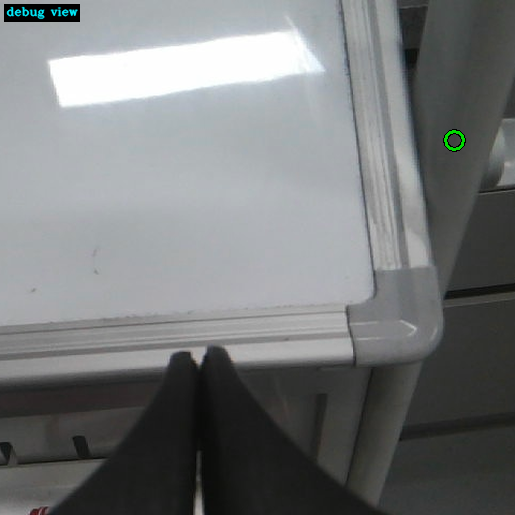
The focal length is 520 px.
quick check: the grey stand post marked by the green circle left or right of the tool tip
Right.

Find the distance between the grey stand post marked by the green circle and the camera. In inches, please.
6.8 inches.

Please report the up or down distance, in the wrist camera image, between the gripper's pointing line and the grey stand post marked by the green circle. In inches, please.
Up: 1.7 inches.

